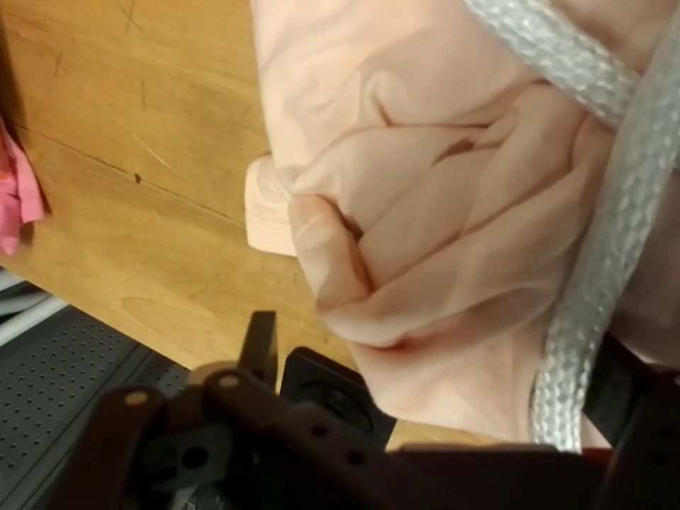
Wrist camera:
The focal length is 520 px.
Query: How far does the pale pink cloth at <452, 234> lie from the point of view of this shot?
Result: 16.0 cm.
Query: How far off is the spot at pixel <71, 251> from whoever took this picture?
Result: 38.4 cm.
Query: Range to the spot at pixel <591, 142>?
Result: 14.0 cm.
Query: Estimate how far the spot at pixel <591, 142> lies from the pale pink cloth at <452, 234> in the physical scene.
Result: 4.4 cm.
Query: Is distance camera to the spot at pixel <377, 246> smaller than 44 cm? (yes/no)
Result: Yes.
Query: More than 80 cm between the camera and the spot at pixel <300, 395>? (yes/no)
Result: No.
